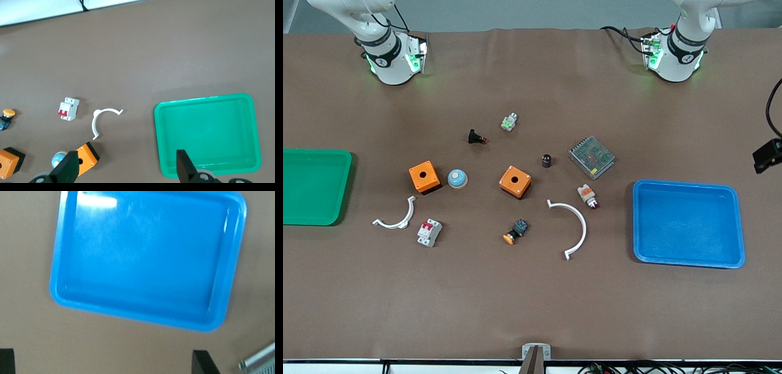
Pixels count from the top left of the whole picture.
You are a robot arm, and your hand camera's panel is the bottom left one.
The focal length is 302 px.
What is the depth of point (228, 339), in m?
0.589
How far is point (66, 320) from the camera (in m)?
0.611
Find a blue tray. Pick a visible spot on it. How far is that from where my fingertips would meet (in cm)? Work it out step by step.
Where the fingertips would meet: at (103, 366), depth ≈ 16.4 cm
Blue tray: at (72, 288), depth ≈ 59.8 cm
Forward = object depth - fingertip depth = 59.8 - 16.4 = 43.4 cm
Right of the fingertips ≈ -8.9 cm
Down from the fingertips ≈ 0.9 cm
Straight-line distance = √(forward² + right² + down²) = √(43.4² + (-8.9)² + 0.9²) = 44.3 cm
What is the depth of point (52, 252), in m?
0.597
